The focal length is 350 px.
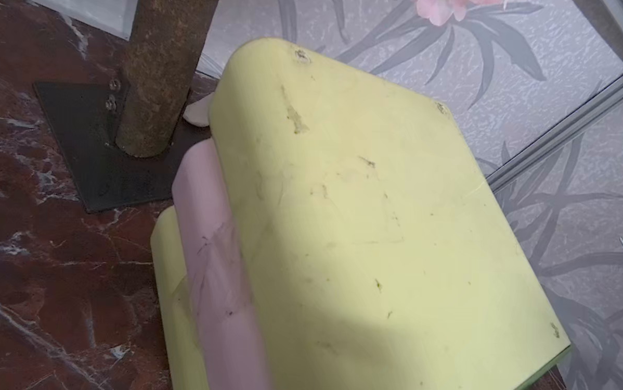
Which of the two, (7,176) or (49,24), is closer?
(7,176)

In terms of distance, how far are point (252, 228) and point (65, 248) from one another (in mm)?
224

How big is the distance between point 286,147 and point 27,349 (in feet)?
0.792

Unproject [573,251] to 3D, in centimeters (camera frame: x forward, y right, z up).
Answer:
(69.8, 56.1, -11.4)

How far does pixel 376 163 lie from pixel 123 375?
246mm

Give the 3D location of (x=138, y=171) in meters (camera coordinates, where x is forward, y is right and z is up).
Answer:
(0.372, -0.172, 0.020)

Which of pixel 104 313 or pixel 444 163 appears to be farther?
pixel 104 313

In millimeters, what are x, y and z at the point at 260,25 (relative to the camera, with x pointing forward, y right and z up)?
(522, -67, 218)

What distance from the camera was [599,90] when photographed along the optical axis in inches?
27.86

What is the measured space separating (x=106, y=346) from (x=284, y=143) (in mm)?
228

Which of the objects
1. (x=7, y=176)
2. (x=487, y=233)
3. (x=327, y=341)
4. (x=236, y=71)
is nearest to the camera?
(x=327, y=341)

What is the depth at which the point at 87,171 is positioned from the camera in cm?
34.6

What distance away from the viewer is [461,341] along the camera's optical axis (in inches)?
5.93

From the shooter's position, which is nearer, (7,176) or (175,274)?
(175,274)

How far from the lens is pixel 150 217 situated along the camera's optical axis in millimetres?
354

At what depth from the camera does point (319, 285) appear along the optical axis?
13.6 cm

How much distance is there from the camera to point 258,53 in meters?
0.183

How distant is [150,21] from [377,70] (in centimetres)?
40.5

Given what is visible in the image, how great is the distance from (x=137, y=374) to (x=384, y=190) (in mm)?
241

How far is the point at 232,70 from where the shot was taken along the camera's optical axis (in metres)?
0.185

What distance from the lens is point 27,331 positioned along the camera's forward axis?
0.257m

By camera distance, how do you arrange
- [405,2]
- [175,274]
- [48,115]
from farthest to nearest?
[405,2]
[48,115]
[175,274]

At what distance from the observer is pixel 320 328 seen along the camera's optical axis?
0.130 metres
